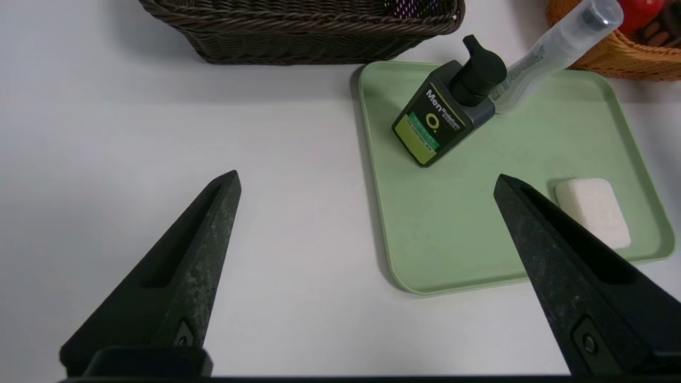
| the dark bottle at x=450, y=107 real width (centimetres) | 6 |
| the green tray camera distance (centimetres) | 45 |
